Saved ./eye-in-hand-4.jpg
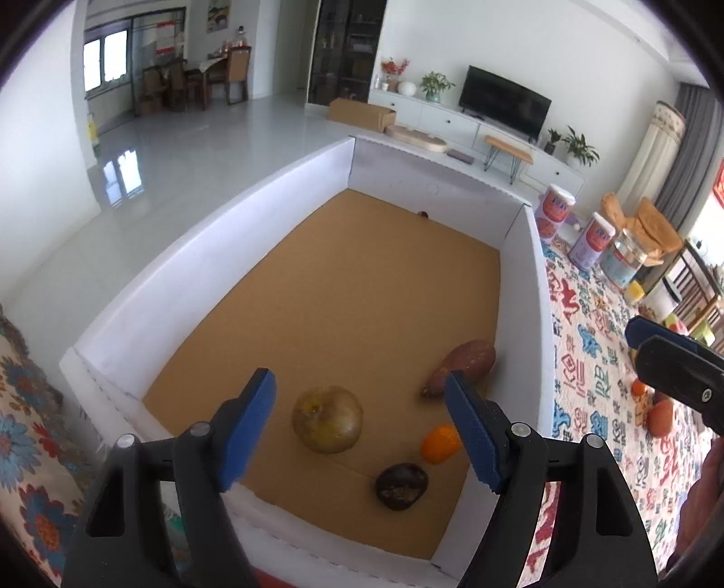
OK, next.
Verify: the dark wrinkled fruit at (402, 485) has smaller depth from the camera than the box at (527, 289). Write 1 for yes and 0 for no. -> 1
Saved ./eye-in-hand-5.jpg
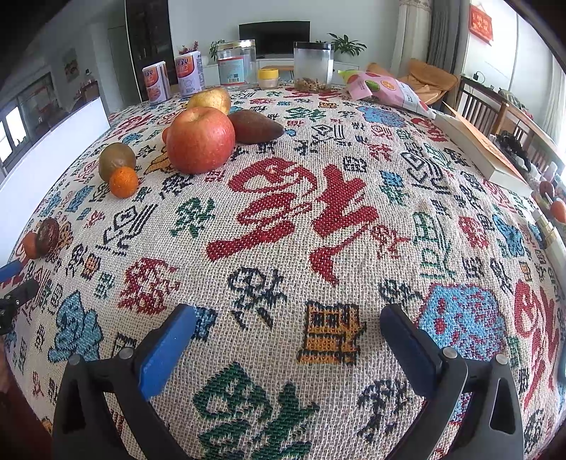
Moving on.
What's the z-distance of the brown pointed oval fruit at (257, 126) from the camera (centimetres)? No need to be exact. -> approximately 19cm
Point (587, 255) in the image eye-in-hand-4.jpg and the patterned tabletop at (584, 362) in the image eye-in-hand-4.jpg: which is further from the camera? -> point (587, 255) in the image eye-in-hand-4.jpg
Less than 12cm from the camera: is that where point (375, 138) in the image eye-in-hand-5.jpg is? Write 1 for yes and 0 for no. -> 0
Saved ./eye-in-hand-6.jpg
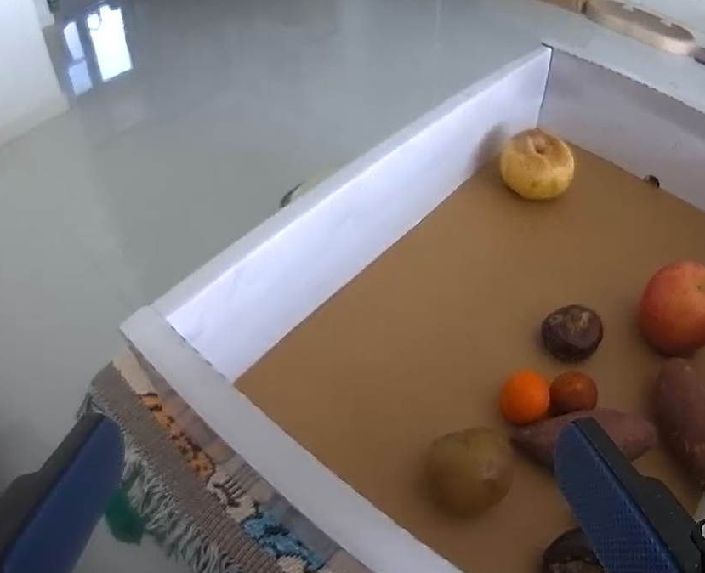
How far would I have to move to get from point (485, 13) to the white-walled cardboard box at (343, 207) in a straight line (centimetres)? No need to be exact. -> approximately 244cm
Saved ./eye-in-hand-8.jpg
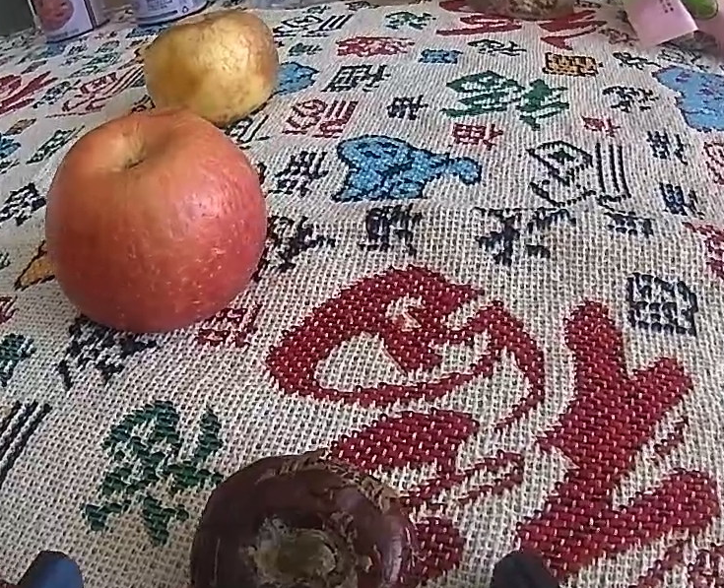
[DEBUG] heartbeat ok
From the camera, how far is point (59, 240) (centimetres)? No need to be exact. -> approximately 15cm
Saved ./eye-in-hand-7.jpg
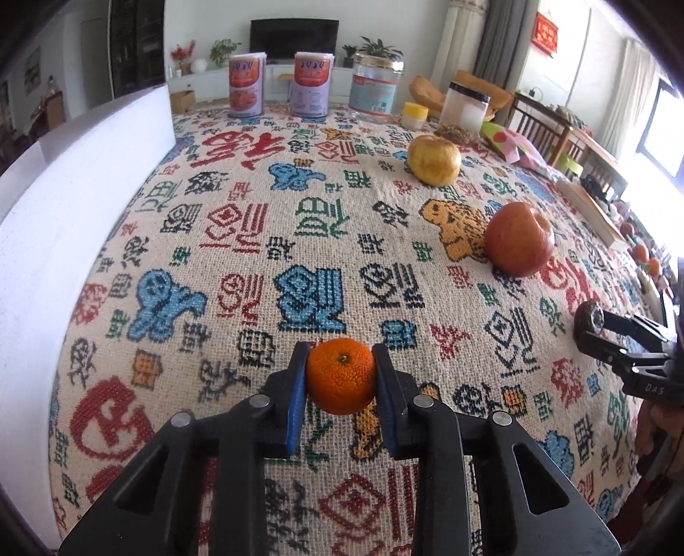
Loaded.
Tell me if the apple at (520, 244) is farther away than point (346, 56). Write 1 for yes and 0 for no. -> 0
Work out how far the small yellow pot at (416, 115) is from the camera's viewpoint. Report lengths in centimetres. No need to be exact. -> approximately 40cm
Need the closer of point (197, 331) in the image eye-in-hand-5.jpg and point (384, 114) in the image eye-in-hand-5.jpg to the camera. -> point (197, 331) in the image eye-in-hand-5.jpg
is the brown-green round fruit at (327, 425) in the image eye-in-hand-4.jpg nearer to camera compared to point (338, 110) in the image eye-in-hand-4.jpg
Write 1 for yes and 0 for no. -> 1
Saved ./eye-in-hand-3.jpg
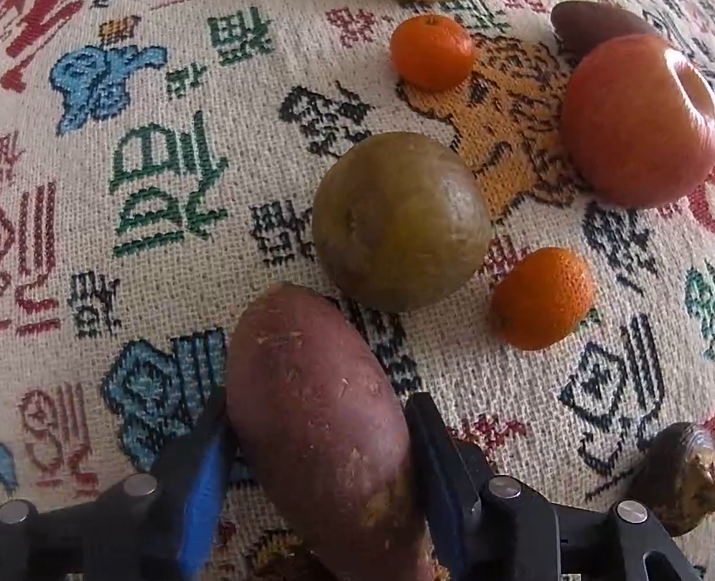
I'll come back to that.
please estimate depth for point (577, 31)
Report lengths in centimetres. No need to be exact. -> approximately 16cm
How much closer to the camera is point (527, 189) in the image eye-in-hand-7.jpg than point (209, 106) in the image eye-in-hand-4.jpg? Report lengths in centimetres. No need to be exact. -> 243cm
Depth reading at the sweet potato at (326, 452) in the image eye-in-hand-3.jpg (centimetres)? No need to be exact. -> approximately 9cm
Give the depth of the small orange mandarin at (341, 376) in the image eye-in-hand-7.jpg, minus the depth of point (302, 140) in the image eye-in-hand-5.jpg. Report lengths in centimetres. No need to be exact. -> -13cm
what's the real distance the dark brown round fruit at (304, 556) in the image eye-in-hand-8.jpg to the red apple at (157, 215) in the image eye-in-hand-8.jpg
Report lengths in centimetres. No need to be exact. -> approximately 9cm
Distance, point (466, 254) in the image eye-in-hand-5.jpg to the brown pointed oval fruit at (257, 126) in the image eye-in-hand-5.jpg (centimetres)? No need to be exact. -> approximately 22cm
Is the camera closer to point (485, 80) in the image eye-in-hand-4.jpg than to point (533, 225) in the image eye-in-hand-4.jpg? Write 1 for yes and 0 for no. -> 0
